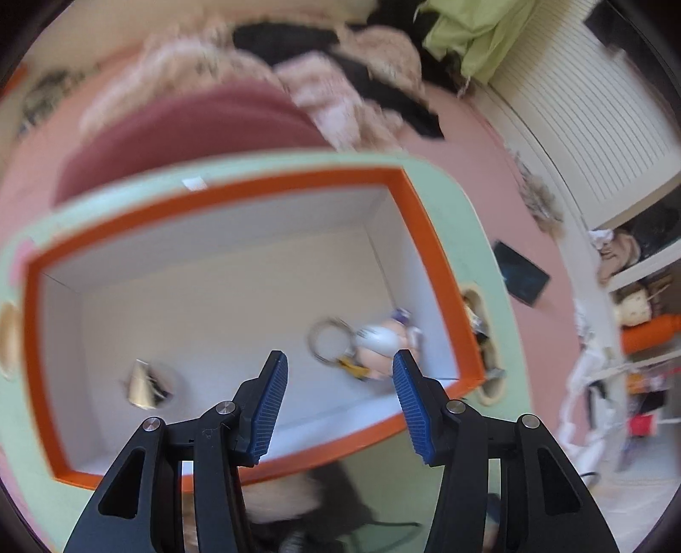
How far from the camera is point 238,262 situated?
0.515 feet

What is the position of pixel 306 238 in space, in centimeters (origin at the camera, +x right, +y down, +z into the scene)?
(-2.3, -3.3, 17.5)

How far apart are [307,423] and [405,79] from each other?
26.20 inches

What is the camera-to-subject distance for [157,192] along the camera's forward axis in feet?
0.53

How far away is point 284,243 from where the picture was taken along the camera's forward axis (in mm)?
170

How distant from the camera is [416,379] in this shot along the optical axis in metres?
0.08

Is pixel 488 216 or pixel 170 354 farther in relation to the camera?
pixel 488 216

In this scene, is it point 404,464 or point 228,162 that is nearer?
point 404,464

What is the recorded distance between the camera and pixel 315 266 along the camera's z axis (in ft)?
0.56

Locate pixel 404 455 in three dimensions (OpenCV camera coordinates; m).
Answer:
(0.043, 0.115, 0.147)

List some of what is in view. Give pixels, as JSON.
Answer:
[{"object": "metal ring", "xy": [310, 343]}]

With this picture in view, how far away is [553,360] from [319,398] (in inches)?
20.20

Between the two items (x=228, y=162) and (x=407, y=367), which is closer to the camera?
(x=407, y=367)

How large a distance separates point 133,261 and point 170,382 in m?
0.08

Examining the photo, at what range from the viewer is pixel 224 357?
140 millimetres

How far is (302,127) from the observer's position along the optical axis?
21.7 centimetres

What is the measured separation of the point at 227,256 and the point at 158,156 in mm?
129

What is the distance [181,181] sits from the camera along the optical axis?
0.551ft
